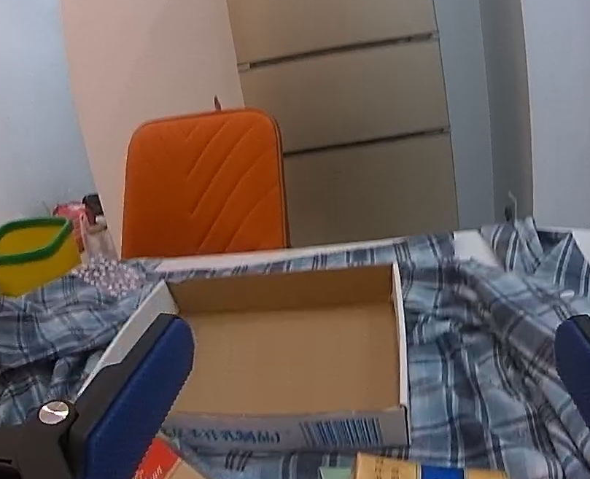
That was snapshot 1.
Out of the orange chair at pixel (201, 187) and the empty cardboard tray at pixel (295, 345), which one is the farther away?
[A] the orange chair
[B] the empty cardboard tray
[A]
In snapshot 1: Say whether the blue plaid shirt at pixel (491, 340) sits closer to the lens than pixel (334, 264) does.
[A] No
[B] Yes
[B]
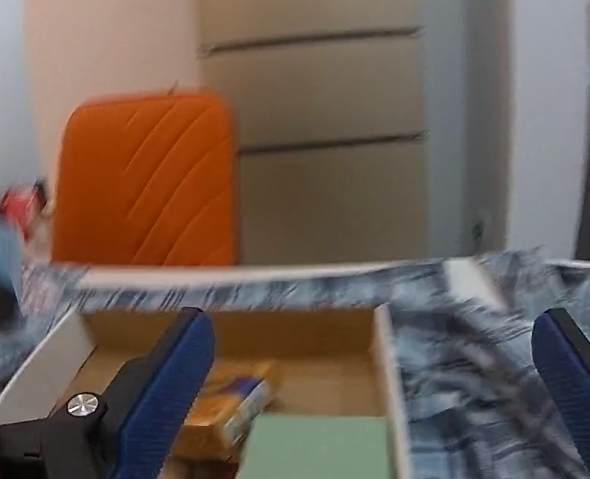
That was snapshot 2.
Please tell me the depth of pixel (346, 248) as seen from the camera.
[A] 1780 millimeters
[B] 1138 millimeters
[B]
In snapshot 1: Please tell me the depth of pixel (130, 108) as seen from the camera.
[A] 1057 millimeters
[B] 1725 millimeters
[B]
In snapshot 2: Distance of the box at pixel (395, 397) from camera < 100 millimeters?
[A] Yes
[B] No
[B]
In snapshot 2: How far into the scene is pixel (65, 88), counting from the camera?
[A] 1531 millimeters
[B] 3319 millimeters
[A]
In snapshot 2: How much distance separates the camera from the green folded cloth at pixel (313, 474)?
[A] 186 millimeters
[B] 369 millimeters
[A]
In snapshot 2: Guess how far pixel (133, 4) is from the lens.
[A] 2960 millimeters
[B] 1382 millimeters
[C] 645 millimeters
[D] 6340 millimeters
[B]
